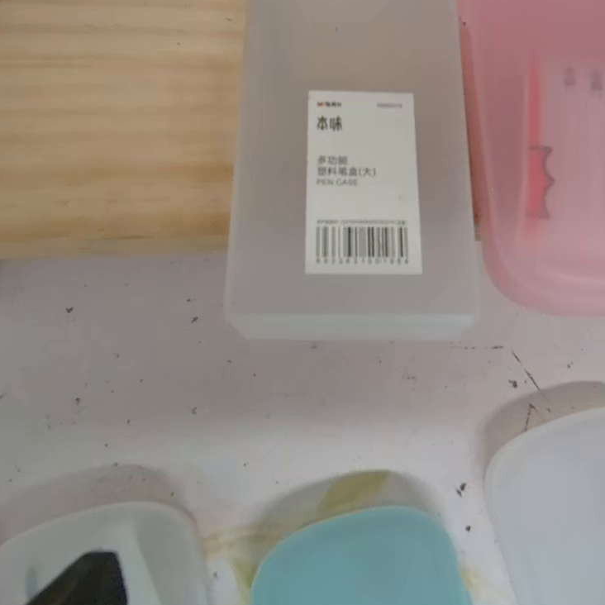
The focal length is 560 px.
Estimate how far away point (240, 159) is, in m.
0.162
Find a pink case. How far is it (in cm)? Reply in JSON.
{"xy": [590, 188], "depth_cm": 17.5}
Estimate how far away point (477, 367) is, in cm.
24.1
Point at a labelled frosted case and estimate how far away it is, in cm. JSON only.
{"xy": [354, 257], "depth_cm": 15.3}
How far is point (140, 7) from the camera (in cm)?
20.4
